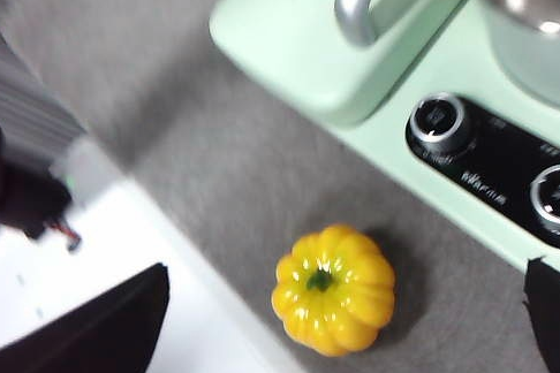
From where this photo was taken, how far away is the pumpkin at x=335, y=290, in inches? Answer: Around 12.6 inches.
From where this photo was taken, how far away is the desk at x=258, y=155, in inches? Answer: Around 17.8 inches.
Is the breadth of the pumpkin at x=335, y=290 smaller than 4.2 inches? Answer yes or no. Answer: yes
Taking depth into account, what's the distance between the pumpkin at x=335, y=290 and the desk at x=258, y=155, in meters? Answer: Close to 0.172 meters.
